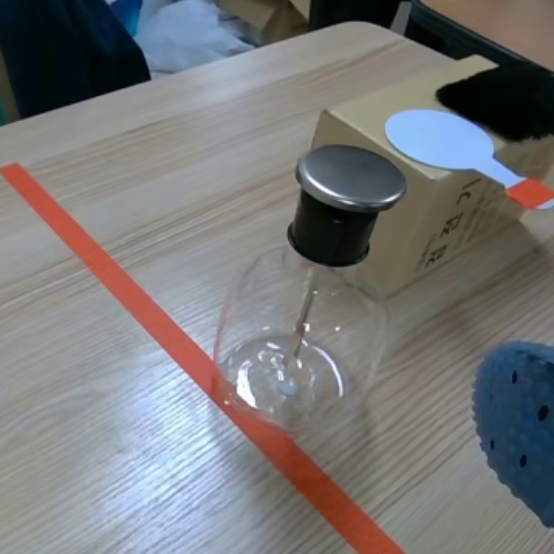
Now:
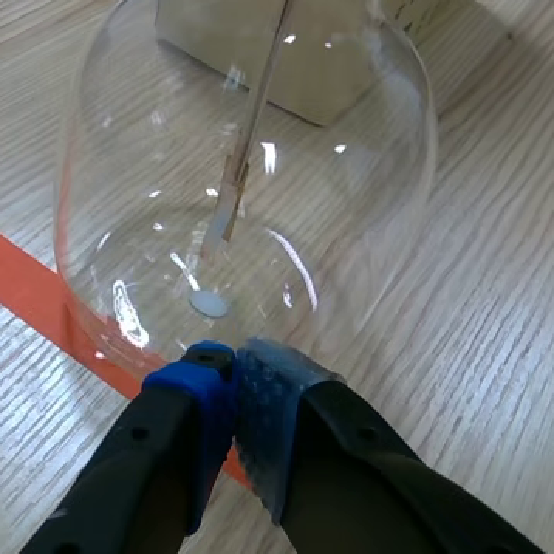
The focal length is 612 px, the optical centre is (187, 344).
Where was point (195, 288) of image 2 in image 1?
[281, 379]
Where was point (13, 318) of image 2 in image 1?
[188, 378]
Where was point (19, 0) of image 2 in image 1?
[219, 205]
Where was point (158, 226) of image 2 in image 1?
[268, 344]
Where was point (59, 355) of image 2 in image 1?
[207, 398]
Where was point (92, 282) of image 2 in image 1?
[229, 367]
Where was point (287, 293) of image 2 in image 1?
[329, 389]
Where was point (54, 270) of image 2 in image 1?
[212, 358]
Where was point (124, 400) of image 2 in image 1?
[233, 425]
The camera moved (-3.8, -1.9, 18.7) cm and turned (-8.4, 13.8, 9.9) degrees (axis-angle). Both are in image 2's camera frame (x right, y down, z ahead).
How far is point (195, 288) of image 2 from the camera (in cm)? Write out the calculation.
Match in image 1: (281, 379)
Lens distortion: small
With the camera's turn undone = (281, 379) rotated by (8.4, -13.8, -9.9) degrees = (130, 285)
Shift in x = 130 - 195 = -65 px
Pixels from centre = 130 - 187 = -57 px
Depth = (focal length · move right - pixels from centre · move ahead) / shift = (612 · (-3.8) - (-57) · 18.7) / (-65) = (-2325.6 - (-1065.9)) / (-65) = -1259.7 / (-65) = 19.4 cm
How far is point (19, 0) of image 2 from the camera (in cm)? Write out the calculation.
Match in image 1: (219, 205)
Lens distortion: small
With the camera's turn undone = (219, 205) rotated by (8.4, -13.8, -9.9) degrees = (34, 112)
Shift in y = 112 - 0 = 112 px
Pixels from centre = 112 - 344 = -232 px
Depth = (focal length · move down - pixels from centre · move ahead) / shift = (612 · (-1.9) - (-232) · 18.7) / 112 = (-1162.8 - (-4338.4)) / 112 = 3175.6 / 112 = 28.4 cm
